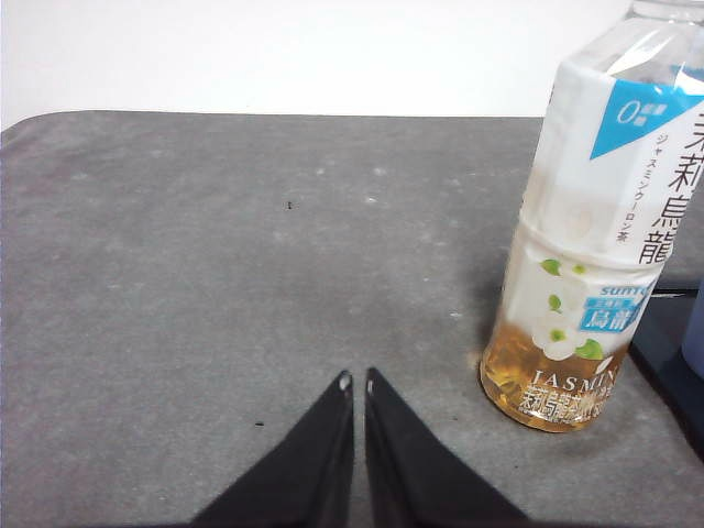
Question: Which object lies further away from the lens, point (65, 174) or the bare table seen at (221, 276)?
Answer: point (65, 174)

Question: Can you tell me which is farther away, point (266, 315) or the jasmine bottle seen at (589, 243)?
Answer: point (266, 315)

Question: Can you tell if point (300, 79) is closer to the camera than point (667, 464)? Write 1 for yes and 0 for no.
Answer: 0

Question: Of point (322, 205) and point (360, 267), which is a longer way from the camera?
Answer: point (322, 205)

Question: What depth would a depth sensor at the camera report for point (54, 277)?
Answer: roughly 14.0 in

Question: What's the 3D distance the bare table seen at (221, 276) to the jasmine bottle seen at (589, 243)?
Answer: roughly 10.0 in

